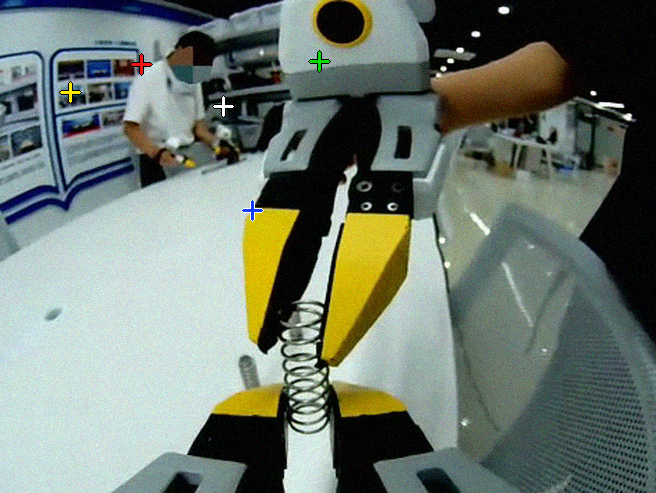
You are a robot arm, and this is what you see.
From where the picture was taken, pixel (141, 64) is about 1.92 m away.
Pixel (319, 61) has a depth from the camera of 0.13 m.
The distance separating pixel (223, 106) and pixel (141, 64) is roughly 1.13 m.
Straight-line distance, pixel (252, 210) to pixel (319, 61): 0.08 m.
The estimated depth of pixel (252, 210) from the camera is 0.11 m.
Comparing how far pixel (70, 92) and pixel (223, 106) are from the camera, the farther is pixel (223, 106).
